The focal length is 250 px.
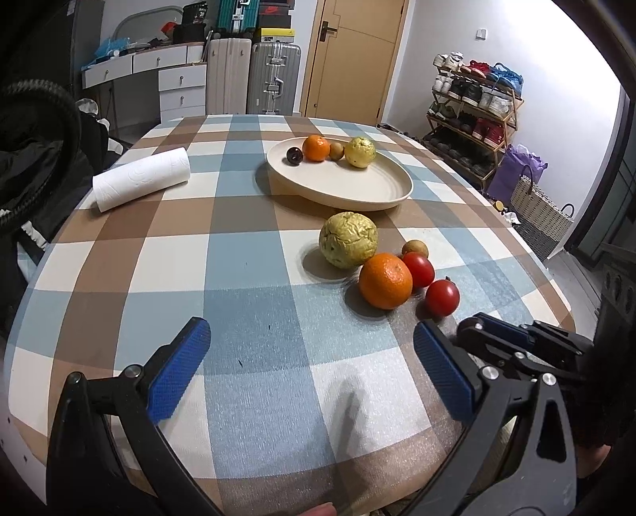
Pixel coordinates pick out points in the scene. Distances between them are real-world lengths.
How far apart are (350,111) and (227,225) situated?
276.8 centimetres

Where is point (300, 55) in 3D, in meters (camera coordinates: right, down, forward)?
(-0.084, -1.440, 1.394)

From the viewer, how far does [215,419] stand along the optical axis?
0.104m

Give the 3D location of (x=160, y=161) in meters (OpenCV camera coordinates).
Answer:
(-0.173, -0.100, 0.229)

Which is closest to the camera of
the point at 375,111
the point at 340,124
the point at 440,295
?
the point at 440,295

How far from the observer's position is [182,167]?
0.810 ft

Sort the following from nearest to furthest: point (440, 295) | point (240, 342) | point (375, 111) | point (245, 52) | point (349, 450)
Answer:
point (349, 450), point (240, 342), point (440, 295), point (245, 52), point (375, 111)

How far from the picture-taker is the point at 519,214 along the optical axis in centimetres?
83.2

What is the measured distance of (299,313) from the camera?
16.7 cm

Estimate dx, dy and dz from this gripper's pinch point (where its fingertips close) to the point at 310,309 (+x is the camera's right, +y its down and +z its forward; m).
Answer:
(-0.001, 0.009, 0.040)

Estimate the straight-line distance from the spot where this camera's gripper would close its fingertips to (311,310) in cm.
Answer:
4.1

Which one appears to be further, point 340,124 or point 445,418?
point 340,124

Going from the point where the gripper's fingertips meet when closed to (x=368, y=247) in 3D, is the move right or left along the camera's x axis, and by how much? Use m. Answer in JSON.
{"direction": "right", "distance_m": 0.043}

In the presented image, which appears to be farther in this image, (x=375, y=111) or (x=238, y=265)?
(x=375, y=111)

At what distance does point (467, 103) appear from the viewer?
1217 mm

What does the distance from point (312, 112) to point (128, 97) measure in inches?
74.91

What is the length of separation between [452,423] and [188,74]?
2004 millimetres

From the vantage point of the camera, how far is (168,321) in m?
0.141

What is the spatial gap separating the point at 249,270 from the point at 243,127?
1.311ft

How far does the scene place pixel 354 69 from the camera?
2072mm

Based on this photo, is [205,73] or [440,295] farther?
[205,73]

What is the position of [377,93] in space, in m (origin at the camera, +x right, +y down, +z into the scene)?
(0.760, -1.804, 2.354)

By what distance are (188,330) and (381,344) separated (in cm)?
12.5

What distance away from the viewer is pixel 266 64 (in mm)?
1372

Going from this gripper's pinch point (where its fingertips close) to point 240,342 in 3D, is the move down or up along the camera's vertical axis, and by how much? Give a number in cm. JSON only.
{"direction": "down", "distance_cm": 2.5}

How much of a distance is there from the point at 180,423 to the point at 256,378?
2.23 inches

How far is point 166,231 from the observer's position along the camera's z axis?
202 millimetres
